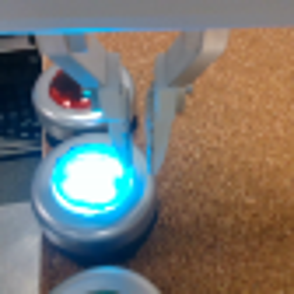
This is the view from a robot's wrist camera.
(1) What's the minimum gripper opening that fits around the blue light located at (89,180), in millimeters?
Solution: I'd estimate 40 mm.
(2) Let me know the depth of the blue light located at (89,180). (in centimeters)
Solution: 19.3 cm.
